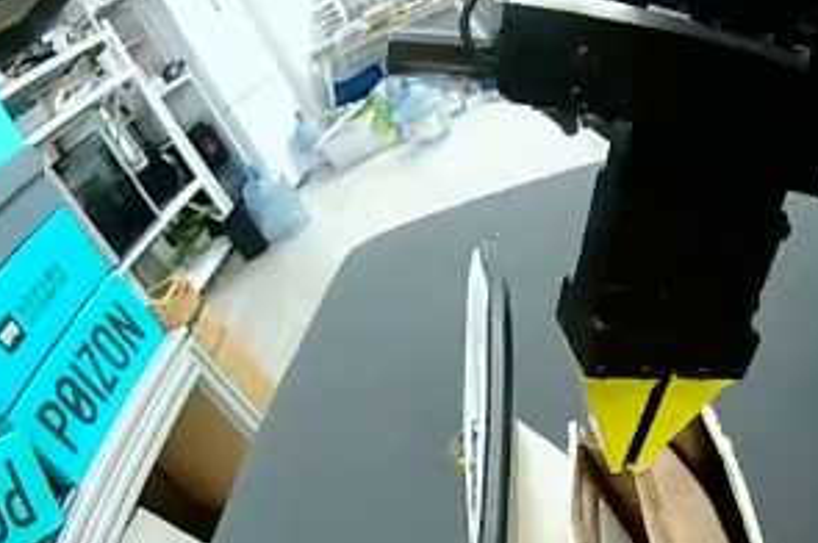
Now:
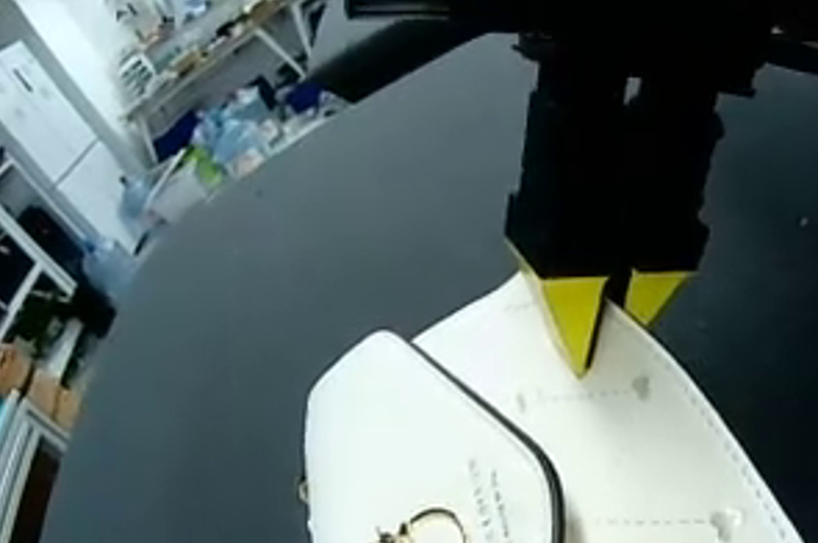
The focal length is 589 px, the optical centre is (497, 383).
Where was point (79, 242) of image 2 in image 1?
[243, 166]
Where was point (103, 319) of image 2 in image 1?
[254, 246]
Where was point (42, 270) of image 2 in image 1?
[202, 185]
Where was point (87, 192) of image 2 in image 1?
[260, 120]
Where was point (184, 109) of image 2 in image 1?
[370, 60]
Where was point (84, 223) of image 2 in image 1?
[252, 149]
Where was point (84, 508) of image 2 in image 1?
[285, 495]
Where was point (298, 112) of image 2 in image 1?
[483, 89]
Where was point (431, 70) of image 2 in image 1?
hidden
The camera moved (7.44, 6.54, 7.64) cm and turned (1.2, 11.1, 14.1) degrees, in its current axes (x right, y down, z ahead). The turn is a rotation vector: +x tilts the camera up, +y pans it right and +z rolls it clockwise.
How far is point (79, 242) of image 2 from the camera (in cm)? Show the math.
In image 1: (243, 166)
Lens distortion: too large to triangulate
Depth ≈ 295.4 cm
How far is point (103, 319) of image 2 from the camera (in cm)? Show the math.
In image 1: (254, 246)
Lens distortion: too large to triangulate
Depth ≈ 305.5 cm
